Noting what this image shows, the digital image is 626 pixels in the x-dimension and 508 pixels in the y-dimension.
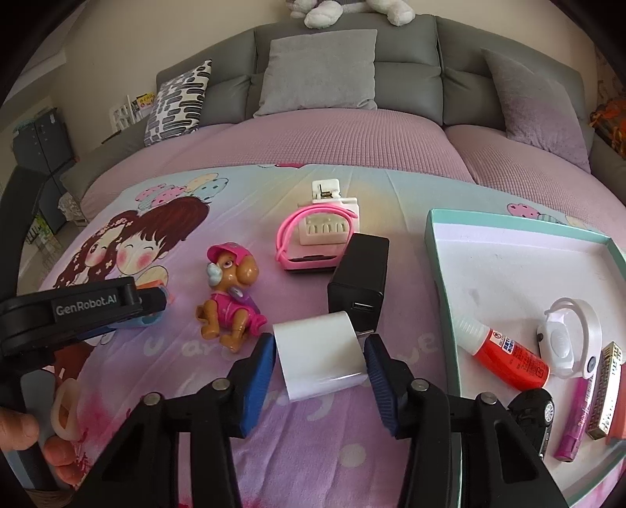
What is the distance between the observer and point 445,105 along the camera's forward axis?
1.959 ft

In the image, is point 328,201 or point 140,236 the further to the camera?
point 140,236

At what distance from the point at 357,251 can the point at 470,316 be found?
3.56 inches

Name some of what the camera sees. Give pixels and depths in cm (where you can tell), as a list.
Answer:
- sofa (407,63)
- white charger (319,358): 11.0 cm
- black charger (362,270): 13.3 cm
- tray (520,231): 16.1 cm

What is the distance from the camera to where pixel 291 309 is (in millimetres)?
164

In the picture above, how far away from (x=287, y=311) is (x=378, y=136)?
400 mm

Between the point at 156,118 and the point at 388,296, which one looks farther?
the point at 156,118

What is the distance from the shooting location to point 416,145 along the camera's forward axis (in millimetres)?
370

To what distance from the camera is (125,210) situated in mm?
312

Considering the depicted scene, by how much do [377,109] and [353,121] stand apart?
0.23m

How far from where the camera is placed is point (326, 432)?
11.0cm

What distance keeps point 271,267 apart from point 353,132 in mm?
372

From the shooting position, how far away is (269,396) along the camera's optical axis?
0.13 metres

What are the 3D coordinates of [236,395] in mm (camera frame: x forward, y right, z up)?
(72, -28, -41)

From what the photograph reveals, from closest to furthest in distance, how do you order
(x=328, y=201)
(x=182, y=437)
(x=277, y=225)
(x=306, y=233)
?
(x=182, y=437), (x=328, y=201), (x=306, y=233), (x=277, y=225)

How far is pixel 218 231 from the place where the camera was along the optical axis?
0.758ft

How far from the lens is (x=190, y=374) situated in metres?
0.14

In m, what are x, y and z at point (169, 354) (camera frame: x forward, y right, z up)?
(0.147, -0.109, -0.058)
